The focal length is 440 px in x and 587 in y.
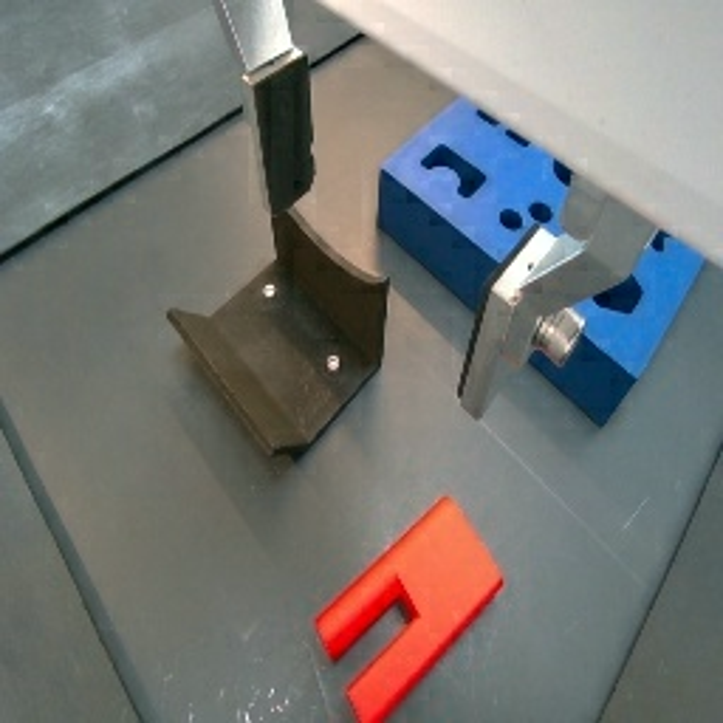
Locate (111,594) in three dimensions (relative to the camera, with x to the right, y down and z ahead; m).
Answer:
(-0.148, 0.107, 0.267)

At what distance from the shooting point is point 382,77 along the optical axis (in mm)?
523

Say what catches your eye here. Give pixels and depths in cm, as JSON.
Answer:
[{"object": "dark fixture", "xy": [283, 354], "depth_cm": 33.8}, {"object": "blue board", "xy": [481, 224], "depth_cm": 34.1}]

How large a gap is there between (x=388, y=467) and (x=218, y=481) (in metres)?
0.116

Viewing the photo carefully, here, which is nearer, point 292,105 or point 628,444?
point 292,105

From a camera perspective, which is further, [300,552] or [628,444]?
[628,444]

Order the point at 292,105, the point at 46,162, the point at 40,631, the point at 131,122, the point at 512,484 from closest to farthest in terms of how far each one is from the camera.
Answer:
1. the point at 292,105
2. the point at 40,631
3. the point at 512,484
4. the point at 46,162
5. the point at 131,122

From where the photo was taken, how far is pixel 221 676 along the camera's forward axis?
24.9 cm

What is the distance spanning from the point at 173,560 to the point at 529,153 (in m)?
0.368

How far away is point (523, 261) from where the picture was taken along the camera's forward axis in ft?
0.370

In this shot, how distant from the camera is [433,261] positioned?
0.376 meters

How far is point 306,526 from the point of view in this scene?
0.287 m

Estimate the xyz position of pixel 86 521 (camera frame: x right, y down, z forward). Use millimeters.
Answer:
(-175, 78, 286)

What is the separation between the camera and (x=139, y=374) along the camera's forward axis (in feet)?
1.103

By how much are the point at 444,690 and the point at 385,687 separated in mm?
40

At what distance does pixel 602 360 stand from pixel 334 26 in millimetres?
438

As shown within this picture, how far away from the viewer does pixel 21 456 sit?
0.305 meters

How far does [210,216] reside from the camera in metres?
0.414
